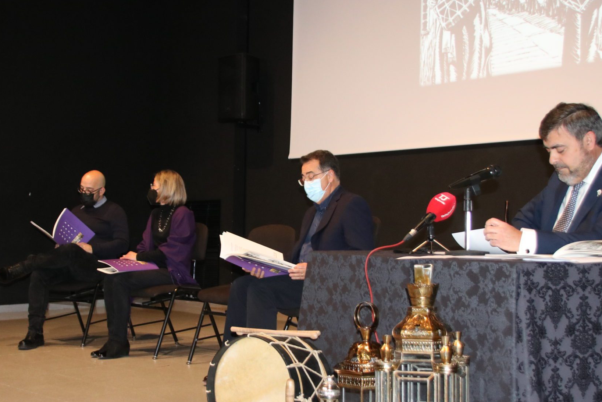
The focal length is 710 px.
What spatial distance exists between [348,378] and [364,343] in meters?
0.12

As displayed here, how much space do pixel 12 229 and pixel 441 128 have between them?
4250mm

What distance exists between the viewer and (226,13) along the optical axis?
303 inches

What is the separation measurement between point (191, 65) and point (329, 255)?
592 centimetres

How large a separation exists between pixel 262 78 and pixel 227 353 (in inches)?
211

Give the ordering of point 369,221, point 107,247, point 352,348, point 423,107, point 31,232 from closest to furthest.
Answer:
point 352,348
point 369,221
point 107,247
point 423,107
point 31,232

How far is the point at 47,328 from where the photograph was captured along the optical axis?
19.2ft

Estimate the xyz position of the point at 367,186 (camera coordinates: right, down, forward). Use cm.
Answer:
(59, -13, 642)

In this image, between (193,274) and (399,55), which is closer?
(193,274)

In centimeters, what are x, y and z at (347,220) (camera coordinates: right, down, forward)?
(22, 9, 341)

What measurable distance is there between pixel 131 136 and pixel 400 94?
3406mm

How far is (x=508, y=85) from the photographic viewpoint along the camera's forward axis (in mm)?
5360

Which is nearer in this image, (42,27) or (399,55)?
(399,55)

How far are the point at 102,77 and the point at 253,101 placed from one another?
181 cm

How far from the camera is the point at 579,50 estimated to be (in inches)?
197

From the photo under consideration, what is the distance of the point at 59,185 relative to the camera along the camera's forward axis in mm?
7339

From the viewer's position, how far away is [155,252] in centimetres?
476

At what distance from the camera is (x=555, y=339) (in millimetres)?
1913

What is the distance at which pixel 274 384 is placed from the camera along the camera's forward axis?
2297 mm

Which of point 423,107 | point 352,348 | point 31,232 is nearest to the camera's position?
point 352,348

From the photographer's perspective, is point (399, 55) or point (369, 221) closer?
point (369, 221)

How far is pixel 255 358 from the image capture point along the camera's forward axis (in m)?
2.36

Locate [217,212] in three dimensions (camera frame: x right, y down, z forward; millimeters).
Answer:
(-919, 132, 7725)
